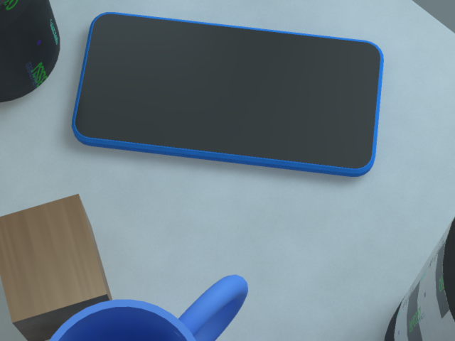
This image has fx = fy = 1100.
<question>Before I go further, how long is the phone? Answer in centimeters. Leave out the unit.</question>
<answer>15.1</answer>
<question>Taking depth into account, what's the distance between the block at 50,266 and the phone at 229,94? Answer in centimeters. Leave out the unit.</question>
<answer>13.4</answer>
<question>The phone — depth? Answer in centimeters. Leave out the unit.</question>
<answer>55.0</answer>
